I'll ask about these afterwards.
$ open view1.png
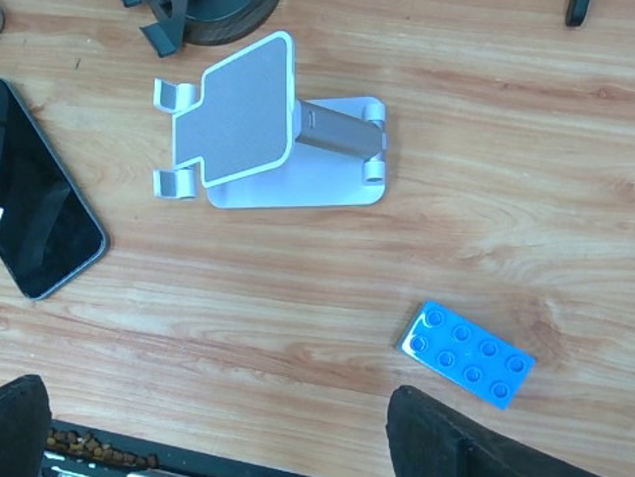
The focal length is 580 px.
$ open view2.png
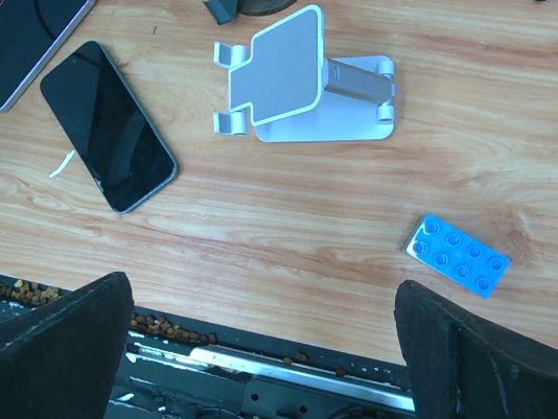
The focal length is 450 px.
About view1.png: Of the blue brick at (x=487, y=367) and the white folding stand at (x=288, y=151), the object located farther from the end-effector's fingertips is the blue brick.
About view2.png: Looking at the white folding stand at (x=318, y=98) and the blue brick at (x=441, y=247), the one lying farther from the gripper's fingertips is the blue brick.
